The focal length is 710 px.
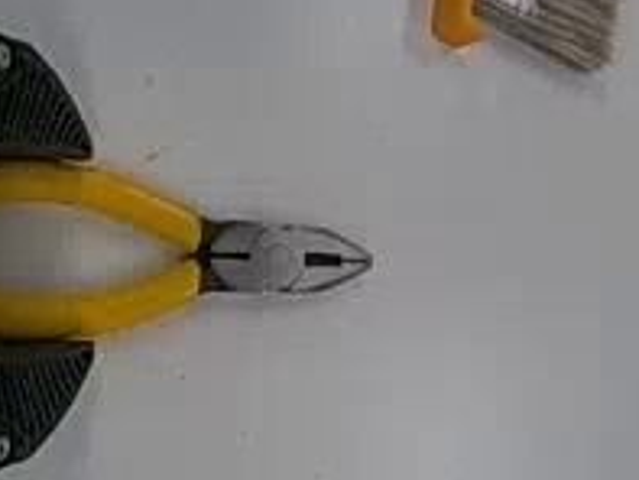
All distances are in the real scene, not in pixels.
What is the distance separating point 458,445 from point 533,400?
4.2 cm

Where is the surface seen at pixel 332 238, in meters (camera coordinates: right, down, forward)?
(0.004, 0.000, 0.230)

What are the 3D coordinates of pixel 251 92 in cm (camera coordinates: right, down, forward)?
(-2.2, -4.7, 22.6)

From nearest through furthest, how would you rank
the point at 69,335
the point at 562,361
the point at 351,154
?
the point at 69,335 → the point at 351,154 → the point at 562,361

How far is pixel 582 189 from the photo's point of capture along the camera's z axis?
0.30 meters

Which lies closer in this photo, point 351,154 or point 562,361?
point 351,154

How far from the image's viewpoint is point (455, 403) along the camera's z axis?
266mm

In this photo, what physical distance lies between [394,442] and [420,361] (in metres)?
0.03

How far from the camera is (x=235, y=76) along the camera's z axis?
0.22m

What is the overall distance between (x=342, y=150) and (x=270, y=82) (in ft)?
0.11

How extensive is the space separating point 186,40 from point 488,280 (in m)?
0.14

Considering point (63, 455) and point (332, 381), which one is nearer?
point (63, 455)

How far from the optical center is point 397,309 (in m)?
0.25

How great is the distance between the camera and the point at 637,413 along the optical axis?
31.9 cm

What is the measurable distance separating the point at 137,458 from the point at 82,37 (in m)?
0.12

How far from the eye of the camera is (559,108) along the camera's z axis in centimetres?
29.7

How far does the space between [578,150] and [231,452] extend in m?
0.19

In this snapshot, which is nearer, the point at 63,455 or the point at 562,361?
the point at 63,455

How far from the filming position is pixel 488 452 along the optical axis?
274 mm

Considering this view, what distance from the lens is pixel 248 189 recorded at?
0.23 metres

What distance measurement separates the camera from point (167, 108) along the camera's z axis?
0.694ft

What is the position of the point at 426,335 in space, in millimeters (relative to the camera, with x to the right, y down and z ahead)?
(39, 35, 260)

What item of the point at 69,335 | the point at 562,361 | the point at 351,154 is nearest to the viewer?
the point at 69,335
